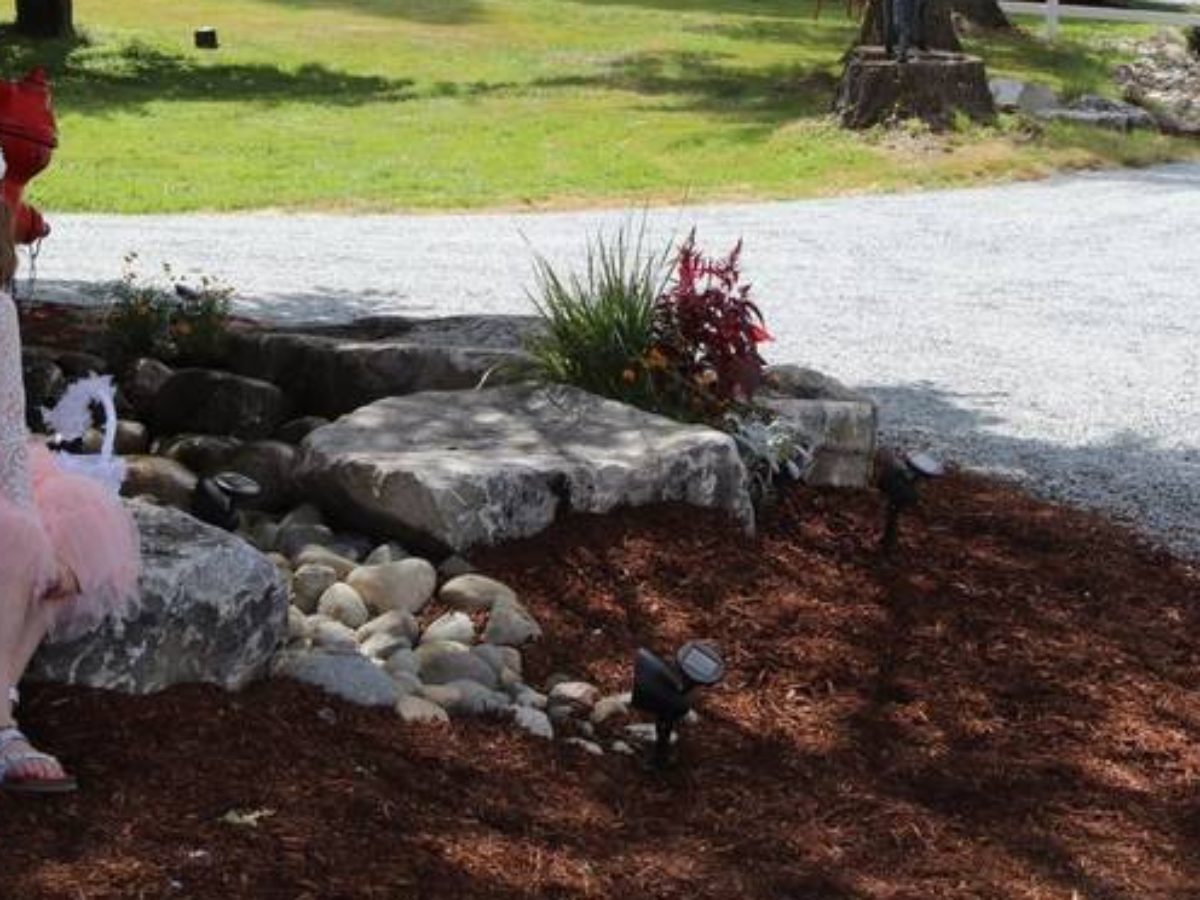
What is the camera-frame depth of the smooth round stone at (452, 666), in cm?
437.5
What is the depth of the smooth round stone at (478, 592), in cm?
471.1
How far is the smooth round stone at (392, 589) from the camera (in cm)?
471.5
